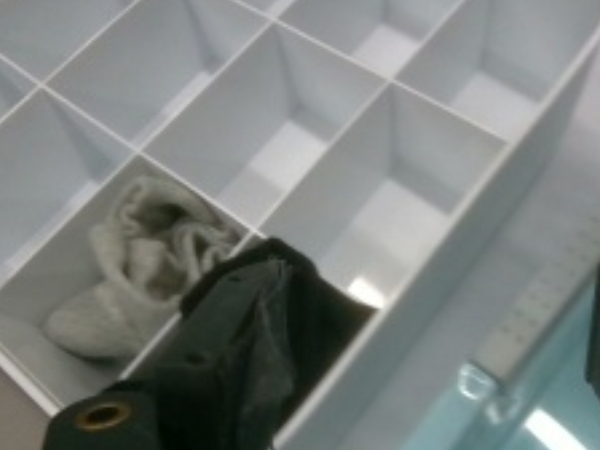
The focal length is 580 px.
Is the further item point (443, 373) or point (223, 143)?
point (223, 143)

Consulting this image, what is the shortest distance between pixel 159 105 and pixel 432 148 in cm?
15.0

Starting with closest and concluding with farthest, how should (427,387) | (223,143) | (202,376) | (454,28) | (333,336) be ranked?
(202,376) → (333,336) → (427,387) → (454,28) → (223,143)

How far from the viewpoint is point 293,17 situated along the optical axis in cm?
26.2

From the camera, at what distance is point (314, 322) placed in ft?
0.594

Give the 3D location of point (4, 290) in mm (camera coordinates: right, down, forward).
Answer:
(-103, 24, 221)

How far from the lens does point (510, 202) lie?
230 millimetres

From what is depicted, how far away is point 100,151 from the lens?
0.982 feet

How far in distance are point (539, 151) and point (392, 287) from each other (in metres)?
0.082

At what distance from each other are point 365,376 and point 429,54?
5.31 inches

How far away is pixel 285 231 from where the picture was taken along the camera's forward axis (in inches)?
8.74

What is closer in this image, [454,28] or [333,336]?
[333,336]

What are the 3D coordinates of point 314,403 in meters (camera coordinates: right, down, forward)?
(0.004, 0.046, 0.149)

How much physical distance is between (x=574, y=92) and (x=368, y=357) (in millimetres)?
125

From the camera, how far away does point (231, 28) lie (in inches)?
11.20

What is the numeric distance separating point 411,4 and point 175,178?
15.6 centimetres

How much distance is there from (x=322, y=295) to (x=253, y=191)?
0.356ft

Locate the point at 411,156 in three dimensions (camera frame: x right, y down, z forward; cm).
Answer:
(5.0, -3.0, 25.8)

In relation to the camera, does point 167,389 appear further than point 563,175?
No

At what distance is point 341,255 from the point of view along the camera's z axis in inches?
10.11

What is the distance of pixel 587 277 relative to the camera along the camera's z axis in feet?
0.483

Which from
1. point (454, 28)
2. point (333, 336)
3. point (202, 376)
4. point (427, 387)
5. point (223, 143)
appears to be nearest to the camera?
point (202, 376)

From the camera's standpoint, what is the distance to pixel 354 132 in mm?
225
